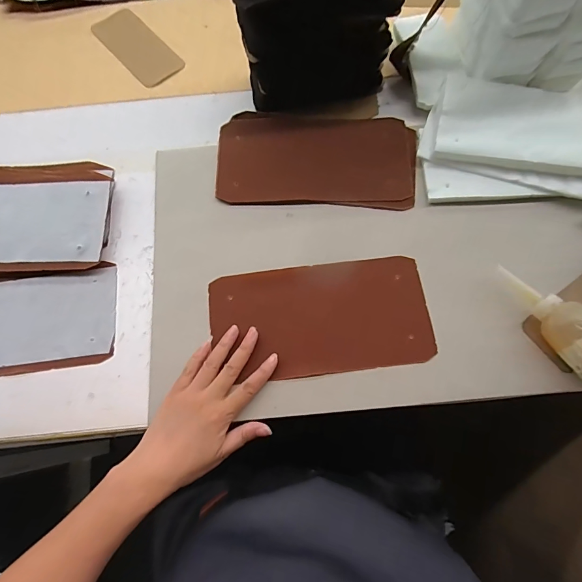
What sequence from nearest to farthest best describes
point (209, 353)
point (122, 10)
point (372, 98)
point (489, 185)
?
point (209, 353), point (489, 185), point (372, 98), point (122, 10)

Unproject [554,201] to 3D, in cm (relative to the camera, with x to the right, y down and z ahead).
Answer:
(33.2, -11.3, 47.1)

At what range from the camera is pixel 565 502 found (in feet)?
1.704

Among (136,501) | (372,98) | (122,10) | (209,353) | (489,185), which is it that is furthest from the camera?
(122,10)

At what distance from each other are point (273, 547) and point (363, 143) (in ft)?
1.561

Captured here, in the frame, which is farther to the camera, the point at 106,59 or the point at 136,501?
the point at 106,59

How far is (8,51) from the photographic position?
1.997 ft

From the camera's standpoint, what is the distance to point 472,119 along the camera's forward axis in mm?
474

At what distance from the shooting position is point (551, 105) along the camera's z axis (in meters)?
0.476

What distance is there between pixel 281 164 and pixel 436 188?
204 millimetres

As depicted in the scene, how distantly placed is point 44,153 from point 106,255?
19.9 cm

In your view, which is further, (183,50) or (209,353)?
(183,50)

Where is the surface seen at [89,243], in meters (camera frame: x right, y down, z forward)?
(-0.249, -0.059, 0.461)

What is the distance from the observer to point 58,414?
1.336 ft

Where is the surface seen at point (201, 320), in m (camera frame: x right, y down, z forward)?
(-0.106, 0.034, 0.441)

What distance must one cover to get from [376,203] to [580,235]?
249mm

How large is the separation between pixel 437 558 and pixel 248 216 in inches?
15.52

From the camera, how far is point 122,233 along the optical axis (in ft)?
1.579

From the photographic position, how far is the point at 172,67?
1.830 ft

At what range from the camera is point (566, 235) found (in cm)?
45.8

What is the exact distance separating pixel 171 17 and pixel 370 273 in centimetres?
51.4

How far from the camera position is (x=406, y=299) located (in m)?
0.439

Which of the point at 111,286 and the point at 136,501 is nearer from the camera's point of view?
the point at 136,501
